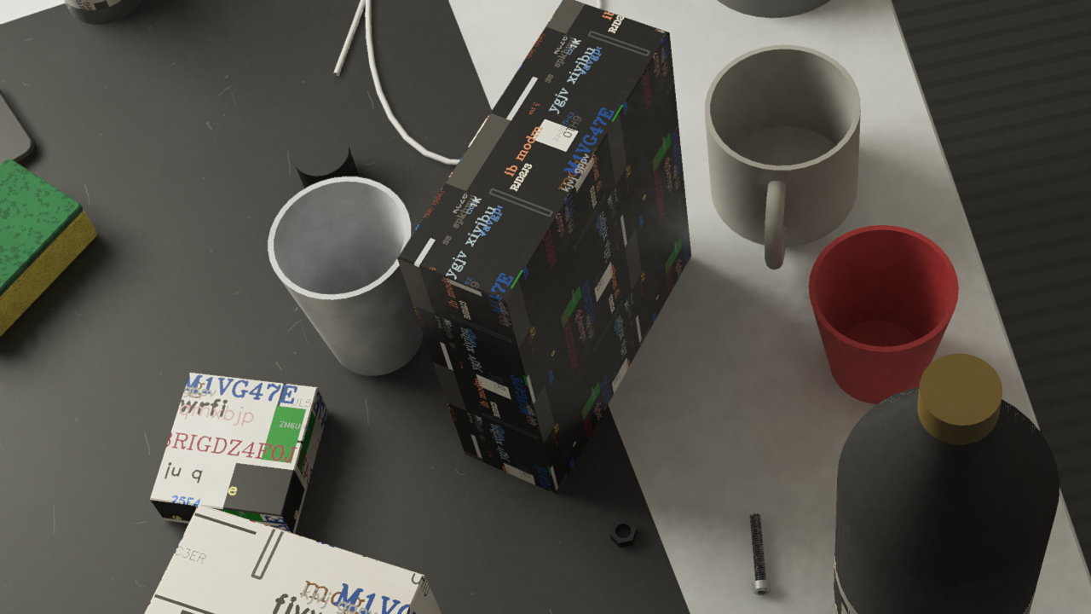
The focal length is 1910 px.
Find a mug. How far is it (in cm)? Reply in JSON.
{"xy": [782, 128], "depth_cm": 114.6}
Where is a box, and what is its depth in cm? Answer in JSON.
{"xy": [554, 243], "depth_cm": 89.6}
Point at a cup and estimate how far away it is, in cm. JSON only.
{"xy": [348, 257], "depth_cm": 108.8}
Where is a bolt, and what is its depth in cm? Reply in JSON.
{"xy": [759, 557], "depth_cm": 100.5}
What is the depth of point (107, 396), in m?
1.111
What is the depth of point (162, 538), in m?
1.059
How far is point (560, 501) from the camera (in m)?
1.042
